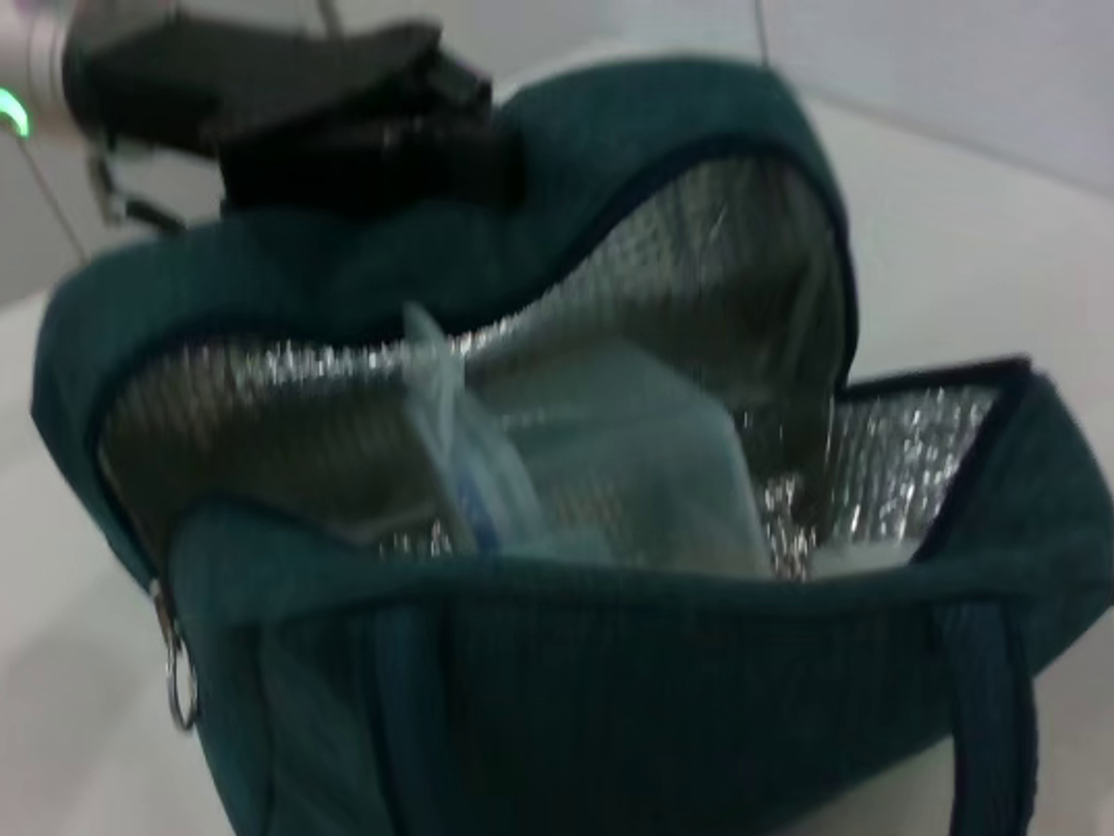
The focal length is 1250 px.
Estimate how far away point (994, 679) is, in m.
0.249
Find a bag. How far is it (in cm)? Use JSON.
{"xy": [451, 727], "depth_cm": 26.1}
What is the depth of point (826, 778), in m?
0.283
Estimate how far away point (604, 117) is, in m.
0.294
